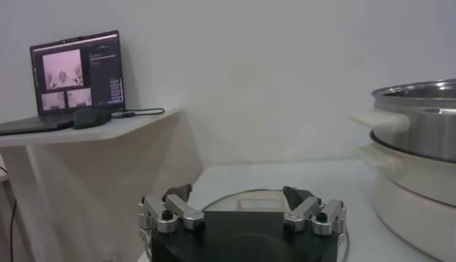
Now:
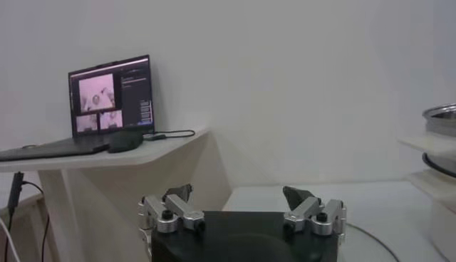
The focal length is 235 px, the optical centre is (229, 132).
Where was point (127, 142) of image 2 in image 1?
[93, 119]
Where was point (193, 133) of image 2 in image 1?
[162, 111]
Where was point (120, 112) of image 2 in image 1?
[88, 89]
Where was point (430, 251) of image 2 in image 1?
[371, 216]
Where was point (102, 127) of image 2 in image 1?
[70, 106]
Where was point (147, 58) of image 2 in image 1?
[117, 34]
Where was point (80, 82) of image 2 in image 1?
[44, 57]
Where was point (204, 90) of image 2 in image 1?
[176, 68]
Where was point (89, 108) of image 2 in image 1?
[55, 85]
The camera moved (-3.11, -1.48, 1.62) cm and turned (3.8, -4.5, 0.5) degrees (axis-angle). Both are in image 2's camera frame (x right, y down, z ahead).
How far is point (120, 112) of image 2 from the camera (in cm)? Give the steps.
In image 1: (88, 89)
Lens distortion: small
With the camera's turn undone = (88, 89) rotated by (-3.8, 4.5, -0.5) degrees = (113, 107)
Disparity in x = 113 - 120 = -7 px, too small to triangulate
Estimated depth: about 79.0 cm
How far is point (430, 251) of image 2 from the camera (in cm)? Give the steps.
In image 1: (371, 216)
Lens distortion: small
With the camera's turn undone = (371, 216) rotated by (-3.8, 4.5, -0.5) degrees = (403, 238)
Disparity in x = 403 - 430 = -27 px
Pixels from centre = 403 - 229 = 174 px
Depth = (focal length * move right - pixels from centre * move ahead) / disparity = (235 * (-3.11) - 174 * 1.62) / (-27) = (-730.85 - 281.88) / (-27) = -1012.73 / (-27) = 37.5 cm
